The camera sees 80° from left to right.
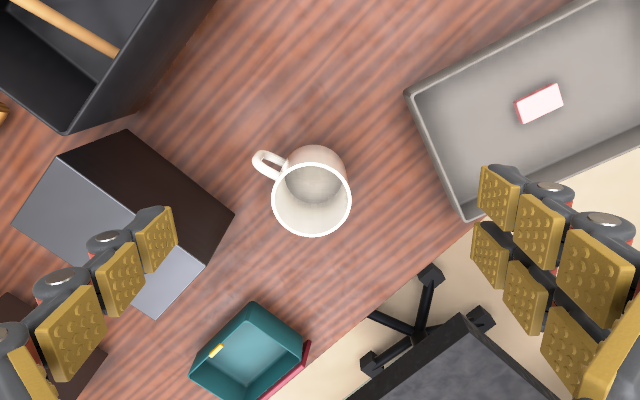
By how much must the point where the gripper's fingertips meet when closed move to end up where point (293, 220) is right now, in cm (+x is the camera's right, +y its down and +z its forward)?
(-3.3, 1.7, 28.8)

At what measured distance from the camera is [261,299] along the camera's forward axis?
0.588 metres

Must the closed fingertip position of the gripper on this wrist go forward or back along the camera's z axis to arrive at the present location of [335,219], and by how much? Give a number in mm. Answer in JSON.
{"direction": "forward", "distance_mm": 280}

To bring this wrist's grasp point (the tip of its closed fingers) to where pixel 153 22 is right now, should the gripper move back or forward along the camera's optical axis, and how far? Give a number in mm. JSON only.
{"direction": "forward", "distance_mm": 166}

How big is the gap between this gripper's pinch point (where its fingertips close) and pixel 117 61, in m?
0.274

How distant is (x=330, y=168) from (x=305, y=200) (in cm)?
12.0

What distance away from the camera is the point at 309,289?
57.9 centimetres

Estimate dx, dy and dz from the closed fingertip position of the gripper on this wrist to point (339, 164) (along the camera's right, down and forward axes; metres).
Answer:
(0.022, -0.050, 0.285)

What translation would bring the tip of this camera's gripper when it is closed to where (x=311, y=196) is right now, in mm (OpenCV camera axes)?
(-13, -13, 348)

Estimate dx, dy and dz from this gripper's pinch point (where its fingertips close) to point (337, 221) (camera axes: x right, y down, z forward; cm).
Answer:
(1.9, 1.7, 27.1)

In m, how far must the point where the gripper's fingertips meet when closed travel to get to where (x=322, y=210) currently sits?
0.327

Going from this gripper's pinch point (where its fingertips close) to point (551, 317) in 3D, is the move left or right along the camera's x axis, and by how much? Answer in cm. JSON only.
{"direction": "right", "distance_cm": 6.8}

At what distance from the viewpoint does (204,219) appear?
0.467 meters

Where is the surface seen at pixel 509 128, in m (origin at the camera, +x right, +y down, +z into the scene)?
(0.240, -0.090, 0.480)

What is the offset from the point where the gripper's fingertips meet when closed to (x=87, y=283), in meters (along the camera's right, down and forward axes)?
(-0.073, 0.017, -0.053)

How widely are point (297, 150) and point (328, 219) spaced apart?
0.318 ft

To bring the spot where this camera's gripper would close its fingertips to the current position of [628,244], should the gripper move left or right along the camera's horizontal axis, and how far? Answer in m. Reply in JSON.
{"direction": "right", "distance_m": 0.077}

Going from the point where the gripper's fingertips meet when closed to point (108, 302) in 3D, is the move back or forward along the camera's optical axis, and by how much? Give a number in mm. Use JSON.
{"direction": "back", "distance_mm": 46}

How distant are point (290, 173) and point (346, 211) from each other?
11.5 cm

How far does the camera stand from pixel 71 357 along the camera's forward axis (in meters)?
0.102
